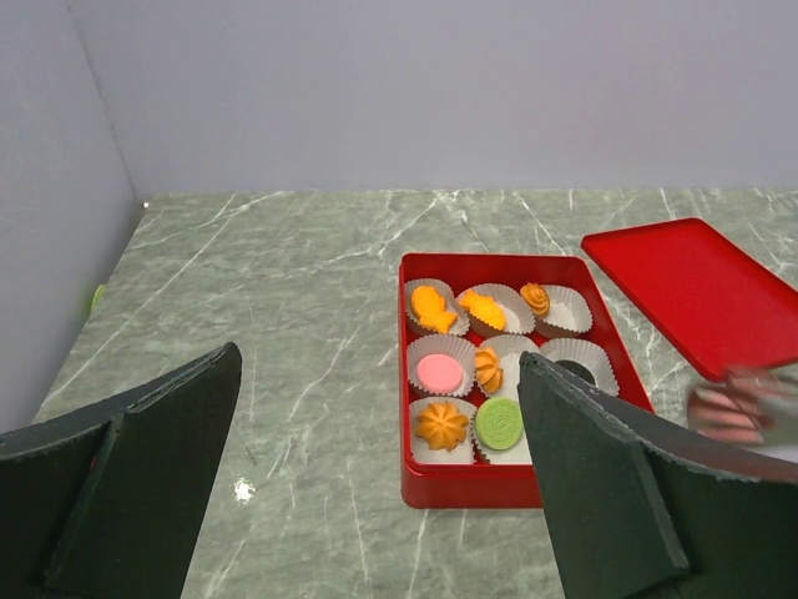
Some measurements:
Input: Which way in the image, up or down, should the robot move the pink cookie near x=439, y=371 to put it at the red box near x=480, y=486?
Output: down
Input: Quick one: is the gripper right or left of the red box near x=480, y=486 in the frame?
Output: left
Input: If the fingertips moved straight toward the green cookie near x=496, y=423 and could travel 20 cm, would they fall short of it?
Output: yes
